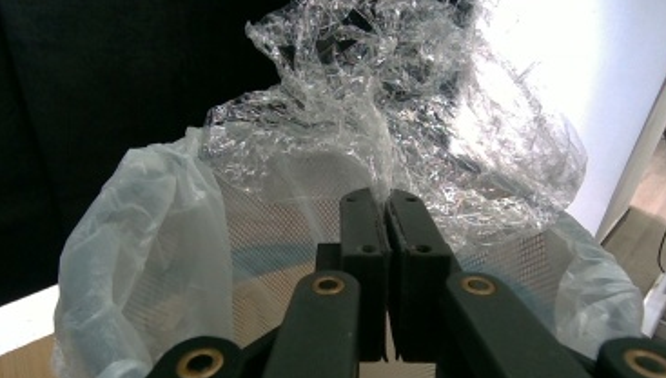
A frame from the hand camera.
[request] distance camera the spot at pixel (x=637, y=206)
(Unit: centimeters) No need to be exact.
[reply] about 220 cm
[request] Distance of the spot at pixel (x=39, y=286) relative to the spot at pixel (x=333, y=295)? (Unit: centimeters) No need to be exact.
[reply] about 136 cm
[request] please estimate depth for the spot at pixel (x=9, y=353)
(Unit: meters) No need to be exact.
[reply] about 0.42 m
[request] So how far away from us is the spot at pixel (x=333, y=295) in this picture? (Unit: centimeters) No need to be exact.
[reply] about 7 cm
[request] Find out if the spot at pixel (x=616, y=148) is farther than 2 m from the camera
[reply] no
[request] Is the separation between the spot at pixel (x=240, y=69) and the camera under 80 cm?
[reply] no
